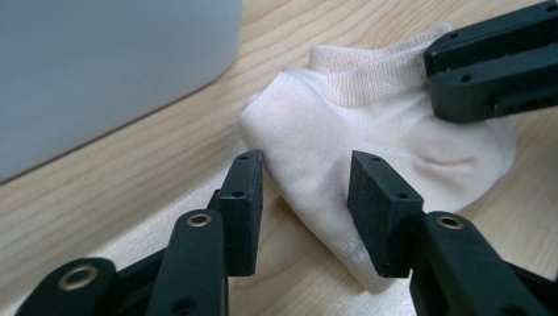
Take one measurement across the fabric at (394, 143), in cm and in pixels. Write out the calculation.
Real span ≈ 8.8 cm
Edges: (310, 51), (455, 210)
Apparent span = √((455 − 310)² + (210 − 51)²) = 215 px
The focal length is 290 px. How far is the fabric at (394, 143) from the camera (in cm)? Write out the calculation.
Depth = focal length × real span ÷ apparent span = 290 × 8.8 ÷ 215 = 11.9 cm
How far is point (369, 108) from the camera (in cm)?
11.3
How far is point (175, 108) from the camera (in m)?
0.137
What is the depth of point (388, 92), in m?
0.110
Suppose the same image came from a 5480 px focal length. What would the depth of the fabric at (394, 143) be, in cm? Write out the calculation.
Depth = focal length × real span ÷ apparent span = 5480 × 8.8 ÷ 215 = 224.3 cm
